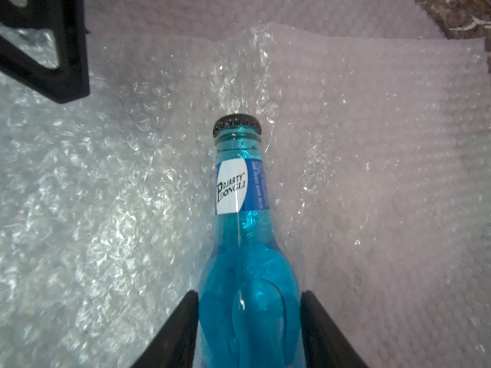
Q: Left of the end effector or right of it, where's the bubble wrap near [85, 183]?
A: Left.
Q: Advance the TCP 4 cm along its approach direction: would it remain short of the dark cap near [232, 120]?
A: Yes.
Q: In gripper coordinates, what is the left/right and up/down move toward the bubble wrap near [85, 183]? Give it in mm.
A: Left by 103 mm / up by 31 mm.
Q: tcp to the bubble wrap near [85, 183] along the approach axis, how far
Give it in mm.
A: 53 mm.
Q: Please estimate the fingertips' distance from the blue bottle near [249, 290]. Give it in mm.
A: 13 mm.
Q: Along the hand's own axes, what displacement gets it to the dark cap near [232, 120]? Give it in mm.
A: Left by 10 mm / up by 66 mm / forward by 56 mm.
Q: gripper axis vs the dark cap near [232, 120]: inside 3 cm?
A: No.
